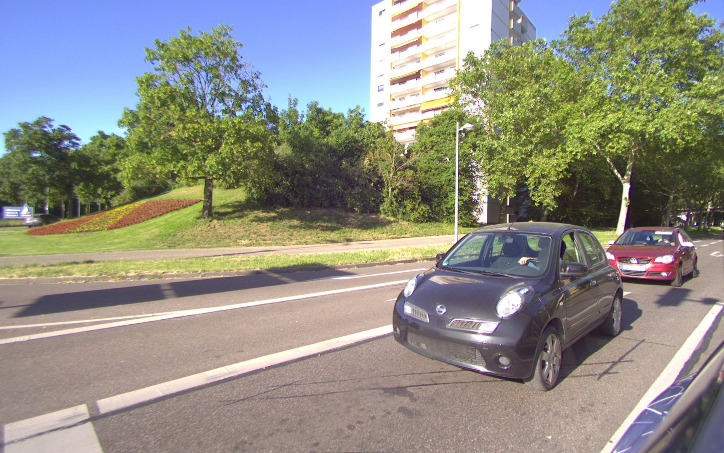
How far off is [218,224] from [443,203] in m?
18.2

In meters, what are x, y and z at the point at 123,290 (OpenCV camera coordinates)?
(-5.26, 1.47, 8.43)

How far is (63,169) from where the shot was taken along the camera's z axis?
30.9 metres

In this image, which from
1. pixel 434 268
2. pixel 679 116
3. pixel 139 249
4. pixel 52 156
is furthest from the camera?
pixel 52 156

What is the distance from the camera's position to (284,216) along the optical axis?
24.6m

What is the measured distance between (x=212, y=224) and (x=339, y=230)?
7721mm

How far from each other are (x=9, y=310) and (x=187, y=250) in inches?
461

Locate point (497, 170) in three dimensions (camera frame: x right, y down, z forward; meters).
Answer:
(12.42, -4.46, 33.20)

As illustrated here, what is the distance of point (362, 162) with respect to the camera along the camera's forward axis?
98.6 ft

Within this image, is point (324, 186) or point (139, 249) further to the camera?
point (324, 186)

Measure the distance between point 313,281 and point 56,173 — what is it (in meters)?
31.8

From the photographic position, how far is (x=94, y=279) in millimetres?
9755

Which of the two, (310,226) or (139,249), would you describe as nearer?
(139,249)

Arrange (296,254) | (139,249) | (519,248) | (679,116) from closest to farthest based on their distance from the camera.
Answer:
(519,248)
(296,254)
(139,249)
(679,116)

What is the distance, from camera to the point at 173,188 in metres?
35.7

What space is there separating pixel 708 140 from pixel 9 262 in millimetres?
43510

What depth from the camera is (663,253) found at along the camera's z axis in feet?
30.1

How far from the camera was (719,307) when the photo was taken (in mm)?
6647

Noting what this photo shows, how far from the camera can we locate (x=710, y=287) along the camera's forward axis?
8758 millimetres

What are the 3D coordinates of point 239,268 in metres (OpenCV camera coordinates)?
(-3.50, 1.33, 11.10)

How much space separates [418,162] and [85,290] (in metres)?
27.4

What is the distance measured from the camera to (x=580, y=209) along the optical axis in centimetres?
5047

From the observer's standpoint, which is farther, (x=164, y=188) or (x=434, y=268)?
(x=164, y=188)
